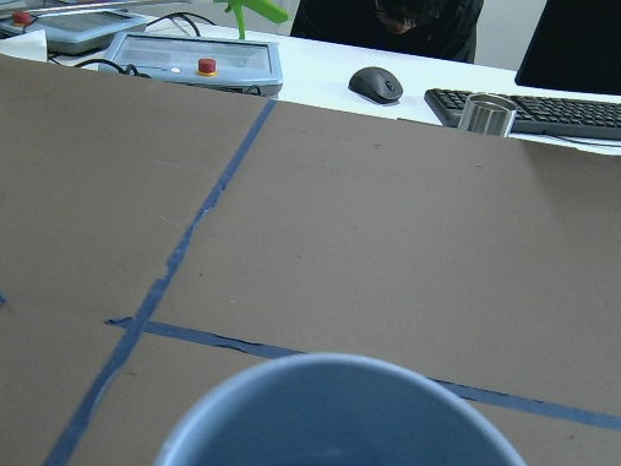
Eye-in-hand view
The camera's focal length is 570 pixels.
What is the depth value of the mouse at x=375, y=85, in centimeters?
Maybe 96.4 cm.
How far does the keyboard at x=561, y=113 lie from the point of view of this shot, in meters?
Roughly 0.945 m.
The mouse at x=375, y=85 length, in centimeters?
I'd guess 9.4 cm.
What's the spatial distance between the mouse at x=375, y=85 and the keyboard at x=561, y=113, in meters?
About 0.313 m.
